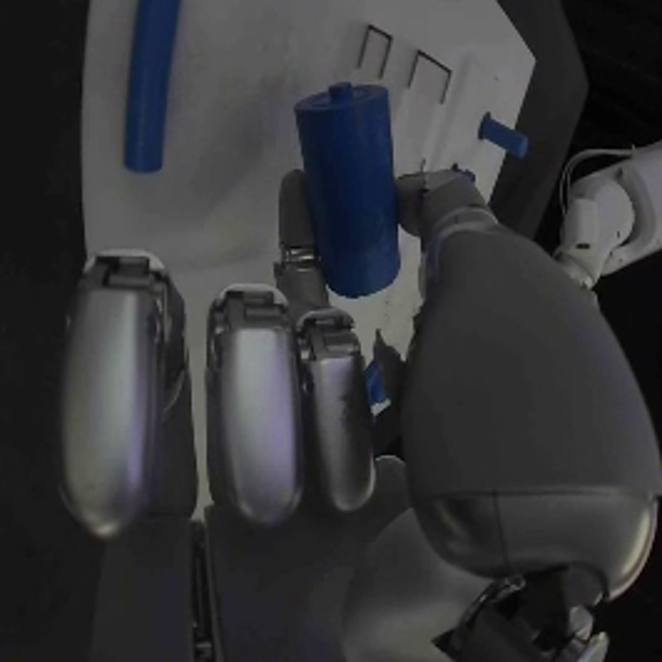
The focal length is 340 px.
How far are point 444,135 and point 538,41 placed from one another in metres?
0.196

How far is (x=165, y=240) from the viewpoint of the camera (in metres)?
0.133

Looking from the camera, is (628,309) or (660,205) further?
(628,309)

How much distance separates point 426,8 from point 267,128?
0.116m

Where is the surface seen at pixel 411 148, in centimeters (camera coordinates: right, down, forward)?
(4.8, -8.7, 18.2)

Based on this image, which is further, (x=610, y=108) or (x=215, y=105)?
(x=610, y=108)

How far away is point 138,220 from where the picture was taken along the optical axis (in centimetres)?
12.0

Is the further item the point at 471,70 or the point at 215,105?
the point at 471,70

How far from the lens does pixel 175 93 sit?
0.105m

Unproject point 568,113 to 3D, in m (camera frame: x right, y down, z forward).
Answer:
(0.418, -0.299, 0.434)

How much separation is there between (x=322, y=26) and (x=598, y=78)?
1357mm

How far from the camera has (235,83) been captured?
117 millimetres

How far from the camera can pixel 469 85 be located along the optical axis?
0.210 metres

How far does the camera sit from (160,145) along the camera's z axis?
0.100 meters

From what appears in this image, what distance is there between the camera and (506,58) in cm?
22.9

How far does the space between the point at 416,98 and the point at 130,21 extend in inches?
5.72

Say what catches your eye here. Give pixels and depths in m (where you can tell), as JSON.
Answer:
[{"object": "blue bar", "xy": [150, 78], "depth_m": 0.085}, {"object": "cylinder", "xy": [352, 187]}]

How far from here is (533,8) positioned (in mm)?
221
